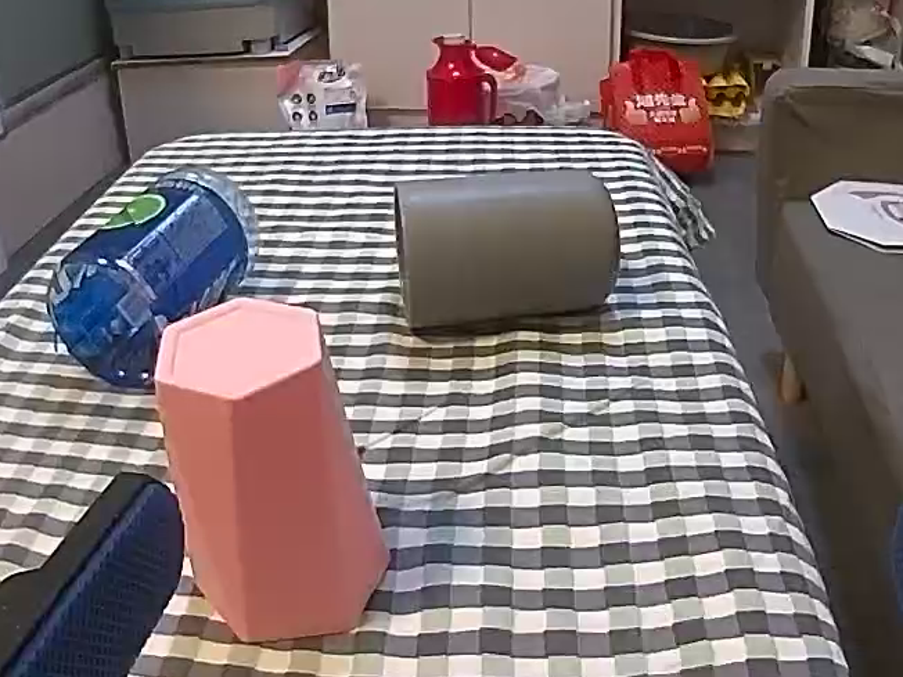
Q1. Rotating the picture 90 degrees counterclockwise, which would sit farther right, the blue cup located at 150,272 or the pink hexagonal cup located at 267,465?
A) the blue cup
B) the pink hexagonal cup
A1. B)

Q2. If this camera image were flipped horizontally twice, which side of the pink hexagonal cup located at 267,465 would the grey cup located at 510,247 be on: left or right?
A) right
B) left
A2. A)

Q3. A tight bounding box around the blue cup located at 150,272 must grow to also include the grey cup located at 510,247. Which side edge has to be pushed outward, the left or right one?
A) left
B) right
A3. B)

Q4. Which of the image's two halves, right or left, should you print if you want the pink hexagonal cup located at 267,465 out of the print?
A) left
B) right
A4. B)

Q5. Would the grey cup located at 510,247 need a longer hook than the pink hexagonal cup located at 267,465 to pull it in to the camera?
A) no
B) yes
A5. B)

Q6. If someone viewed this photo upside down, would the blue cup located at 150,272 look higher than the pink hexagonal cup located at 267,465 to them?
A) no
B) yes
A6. A)

